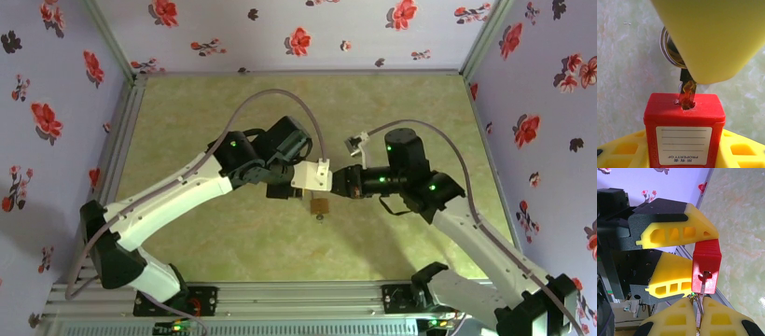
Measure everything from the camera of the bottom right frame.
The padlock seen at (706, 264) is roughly 2.0 cm across.
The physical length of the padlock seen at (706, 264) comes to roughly 4.3 cm.
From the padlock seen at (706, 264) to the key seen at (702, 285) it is 1.6 cm.
